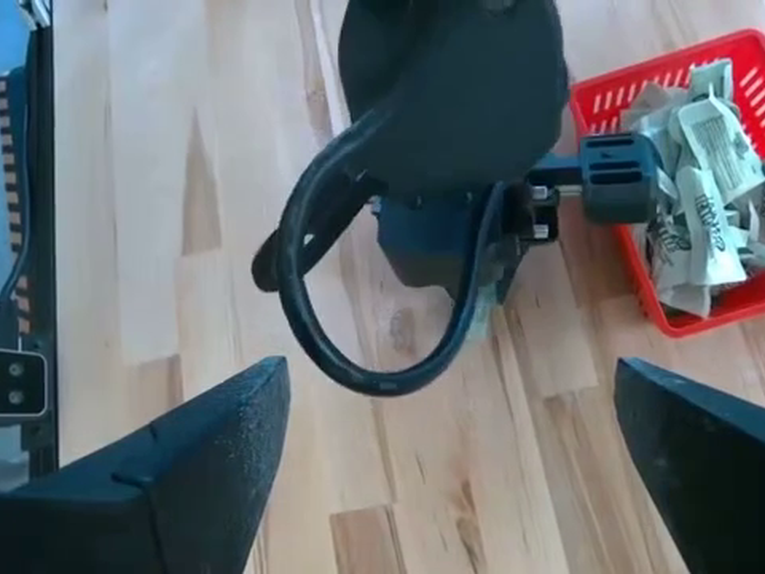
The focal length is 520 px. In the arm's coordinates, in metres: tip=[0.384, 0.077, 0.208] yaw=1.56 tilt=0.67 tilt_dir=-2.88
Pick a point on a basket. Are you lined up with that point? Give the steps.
Basket: at (735, 176)
Going straight down, the gripper lands at: (502, 418)
Error right in the picture ~ 0.129 m
Error up in the picture ~ 0.120 m
Picture right, in the arm's axes = (cos(yaw), sin(yaw)) = (cos(1.56), sin(1.56)) = (0.011, 1.000)
Picture up, in the arm's axes = (-sin(yaw), cos(yaw)) = (-1.000, 0.011)
Move = error right * picture right + error up * picture up = 0.129 * (0.011, 1.000) + 0.120 * (-1.000, 0.011) = (-0.119, 0.130) m
New position = tip + move = (0.384, 0.077) + (-0.119, 0.130) = (0.265, 0.207) m
Length of the move = sqrt((-0.119)**2 + 0.130**2) = 0.176 m
Lined up (within 0.02 m)? 0.176 >= 0.02, so no
